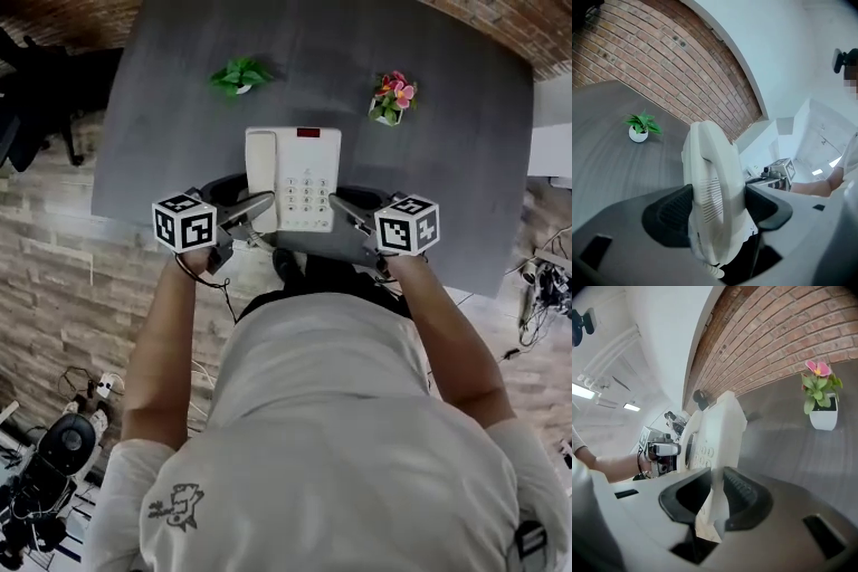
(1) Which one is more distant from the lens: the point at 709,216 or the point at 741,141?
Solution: the point at 741,141
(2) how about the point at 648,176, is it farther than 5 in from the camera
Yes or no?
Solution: yes
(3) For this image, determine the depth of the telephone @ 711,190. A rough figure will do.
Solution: 4 in
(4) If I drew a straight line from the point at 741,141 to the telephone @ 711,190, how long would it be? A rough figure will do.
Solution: 39 in
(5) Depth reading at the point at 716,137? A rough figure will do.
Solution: 4 in
